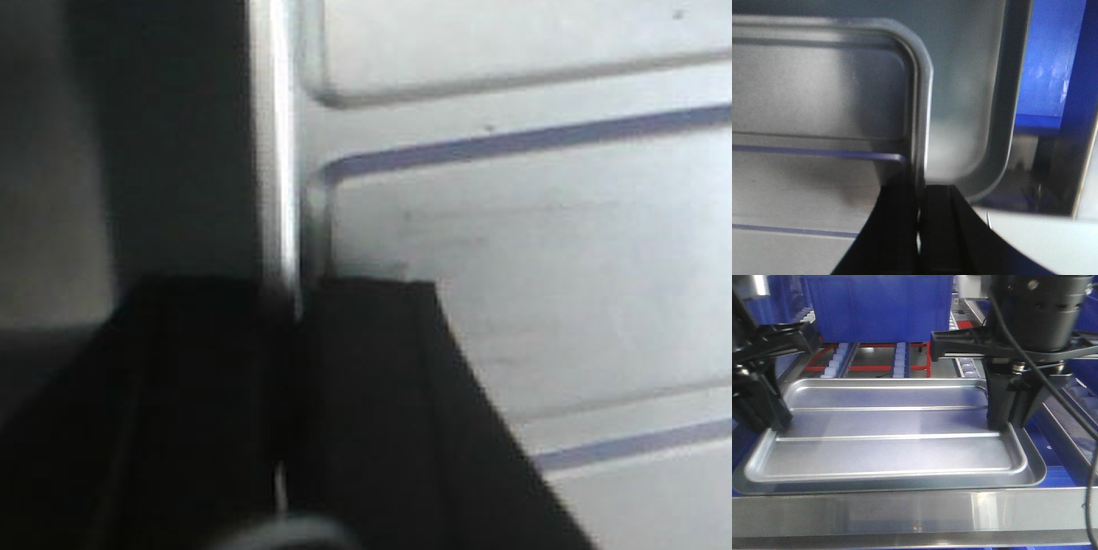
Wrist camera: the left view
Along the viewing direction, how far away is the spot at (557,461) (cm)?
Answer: 16.2
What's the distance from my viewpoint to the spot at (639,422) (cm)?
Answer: 16.1
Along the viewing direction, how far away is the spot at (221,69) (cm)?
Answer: 17.1
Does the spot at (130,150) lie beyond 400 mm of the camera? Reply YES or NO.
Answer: NO.
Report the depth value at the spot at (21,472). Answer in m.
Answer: 0.081
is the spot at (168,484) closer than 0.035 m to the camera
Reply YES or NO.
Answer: NO.
